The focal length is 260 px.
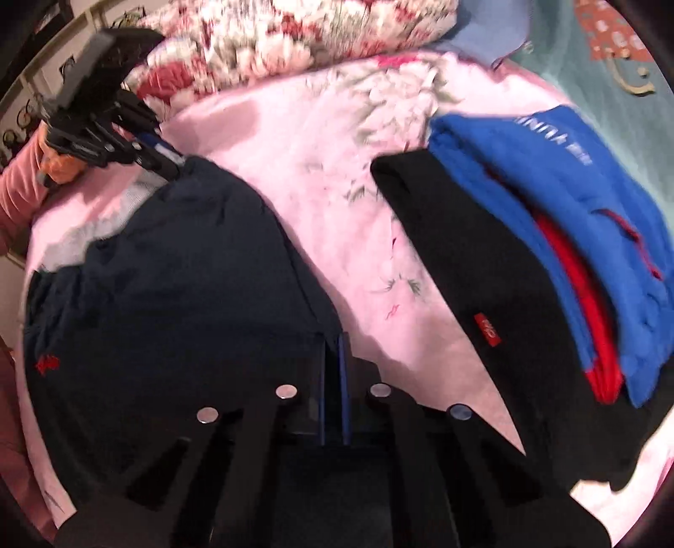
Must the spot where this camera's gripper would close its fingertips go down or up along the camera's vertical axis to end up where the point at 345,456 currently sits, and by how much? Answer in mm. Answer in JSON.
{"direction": "down", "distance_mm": 50}

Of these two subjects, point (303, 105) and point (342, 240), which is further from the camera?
point (303, 105)

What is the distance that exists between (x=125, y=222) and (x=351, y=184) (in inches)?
7.90

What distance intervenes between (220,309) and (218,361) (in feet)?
0.099

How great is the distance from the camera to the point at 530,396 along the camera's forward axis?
102 millimetres

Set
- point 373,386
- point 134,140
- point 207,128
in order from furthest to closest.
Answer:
point 207,128 → point 134,140 → point 373,386

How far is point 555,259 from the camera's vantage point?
0.103 metres

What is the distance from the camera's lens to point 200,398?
11.5 centimetres

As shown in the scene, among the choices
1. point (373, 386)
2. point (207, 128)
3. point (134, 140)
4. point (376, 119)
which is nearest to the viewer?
point (373, 386)

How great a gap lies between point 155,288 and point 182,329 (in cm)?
3.9

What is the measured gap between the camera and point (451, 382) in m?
0.128

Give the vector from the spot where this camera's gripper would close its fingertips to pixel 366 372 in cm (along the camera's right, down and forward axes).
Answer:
(1.1, -0.2, -4.0)

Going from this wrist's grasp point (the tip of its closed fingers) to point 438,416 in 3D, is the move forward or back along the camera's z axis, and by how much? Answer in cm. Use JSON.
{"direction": "back", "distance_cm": 6.5}

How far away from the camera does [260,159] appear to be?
205mm

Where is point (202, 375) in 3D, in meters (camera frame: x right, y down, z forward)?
(-0.071, 0.054, 0.121)

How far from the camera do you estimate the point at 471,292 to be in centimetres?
13.1

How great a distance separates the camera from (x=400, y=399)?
71 millimetres

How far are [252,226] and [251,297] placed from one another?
4.8cm

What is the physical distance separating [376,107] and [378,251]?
0.164 metres

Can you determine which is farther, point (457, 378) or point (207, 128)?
point (207, 128)

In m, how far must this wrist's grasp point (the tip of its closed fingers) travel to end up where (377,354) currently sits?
0.026

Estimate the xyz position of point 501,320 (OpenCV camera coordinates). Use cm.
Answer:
(9.2, 2.4, 11.9)

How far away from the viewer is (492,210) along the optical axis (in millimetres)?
126

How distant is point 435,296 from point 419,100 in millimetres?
207

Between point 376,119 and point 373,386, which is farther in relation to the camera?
point 376,119

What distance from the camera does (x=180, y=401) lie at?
0.114 metres

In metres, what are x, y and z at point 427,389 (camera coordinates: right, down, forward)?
(0.053, 0.064, 0.128)
